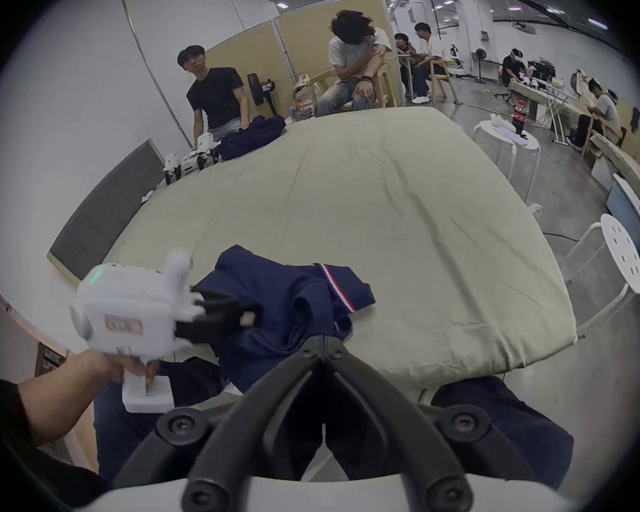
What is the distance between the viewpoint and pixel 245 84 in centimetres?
146.6

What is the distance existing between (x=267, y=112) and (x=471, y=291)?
2.209m

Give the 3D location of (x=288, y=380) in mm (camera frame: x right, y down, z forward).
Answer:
(-12, 49, 71)

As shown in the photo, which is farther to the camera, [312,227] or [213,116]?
[213,116]

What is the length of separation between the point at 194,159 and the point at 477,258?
143.2cm

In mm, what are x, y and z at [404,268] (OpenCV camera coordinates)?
(139, 21, 322)

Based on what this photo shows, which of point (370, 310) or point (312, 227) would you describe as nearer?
point (370, 310)

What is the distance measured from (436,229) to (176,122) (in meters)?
2.263

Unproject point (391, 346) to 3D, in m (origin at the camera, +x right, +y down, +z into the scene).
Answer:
(0.098, 0.126, 0.258)

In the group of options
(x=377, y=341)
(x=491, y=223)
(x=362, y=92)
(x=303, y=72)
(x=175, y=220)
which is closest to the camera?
(x=377, y=341)

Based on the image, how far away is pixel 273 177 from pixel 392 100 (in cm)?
124.4

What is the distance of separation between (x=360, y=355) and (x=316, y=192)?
0.393m

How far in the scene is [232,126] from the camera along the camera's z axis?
122.4 centimetres

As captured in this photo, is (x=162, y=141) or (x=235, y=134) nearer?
(x=235, y=134)

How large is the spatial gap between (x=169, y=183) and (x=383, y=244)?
151.7cm

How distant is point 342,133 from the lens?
0.728m

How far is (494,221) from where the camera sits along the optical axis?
0.315m

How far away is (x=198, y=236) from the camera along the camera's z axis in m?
0.548

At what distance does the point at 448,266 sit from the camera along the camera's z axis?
29.8cm

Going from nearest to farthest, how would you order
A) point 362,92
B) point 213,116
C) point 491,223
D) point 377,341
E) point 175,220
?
1. point 377,341
2. point 491,223
3. point 175,220
4. point 362,92
5. point 213,116

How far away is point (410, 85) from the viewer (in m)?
2.091

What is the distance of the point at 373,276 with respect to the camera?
0.330 meters

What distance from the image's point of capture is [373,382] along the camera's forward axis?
0.218 feet
